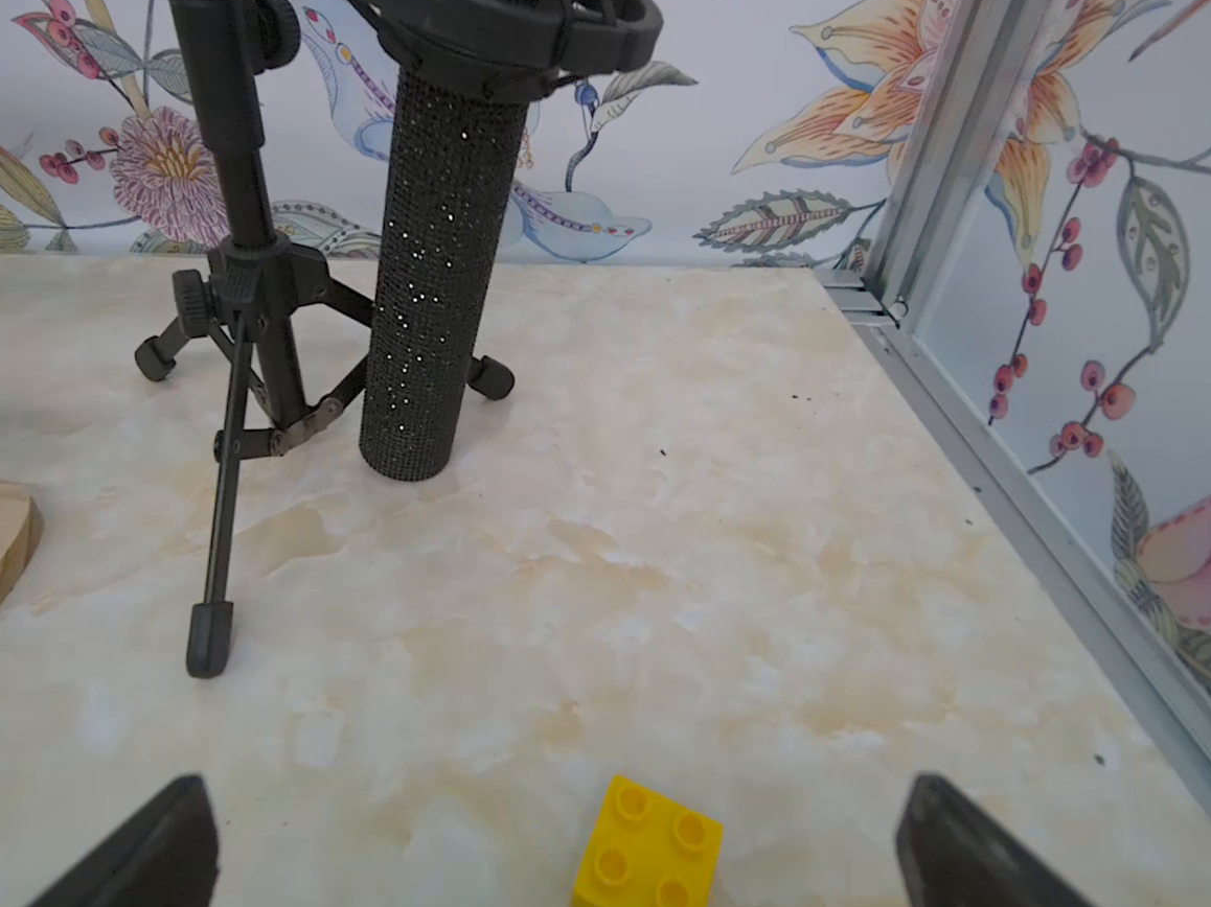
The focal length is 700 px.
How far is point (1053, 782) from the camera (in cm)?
21.5
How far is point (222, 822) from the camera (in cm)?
19.2
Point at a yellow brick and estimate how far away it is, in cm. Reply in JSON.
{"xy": [646, 871], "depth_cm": 18.1}
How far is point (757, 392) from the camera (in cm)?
36.0
